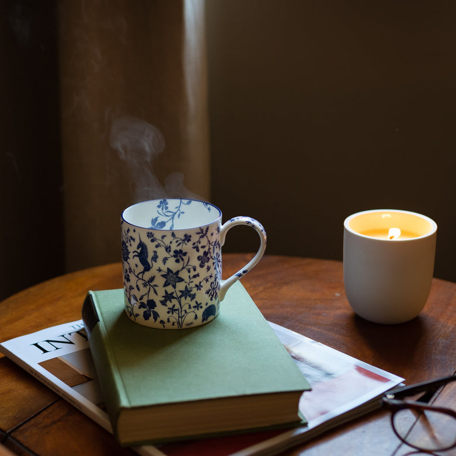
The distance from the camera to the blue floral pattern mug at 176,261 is sixty-six centimetres.
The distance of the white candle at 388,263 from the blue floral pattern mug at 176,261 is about nineteen centimetres.
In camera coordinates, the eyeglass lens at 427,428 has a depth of sixty centimetres.
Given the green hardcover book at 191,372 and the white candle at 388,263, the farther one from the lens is the white candle.
